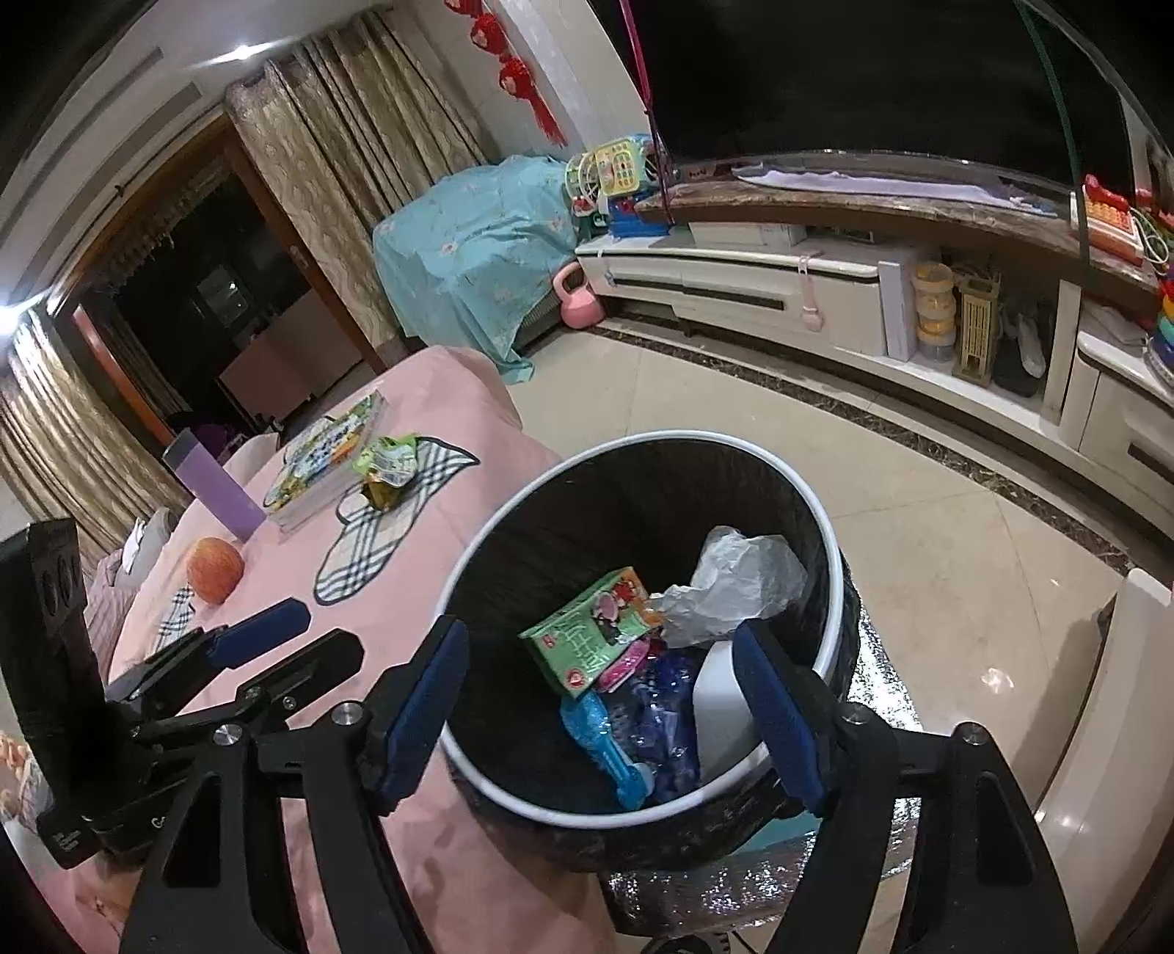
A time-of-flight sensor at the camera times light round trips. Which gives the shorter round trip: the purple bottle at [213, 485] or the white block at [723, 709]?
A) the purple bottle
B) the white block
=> B
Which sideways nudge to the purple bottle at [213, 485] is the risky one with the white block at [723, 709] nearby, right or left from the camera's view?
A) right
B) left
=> A
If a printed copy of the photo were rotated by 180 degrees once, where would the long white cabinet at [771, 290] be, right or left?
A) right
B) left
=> B
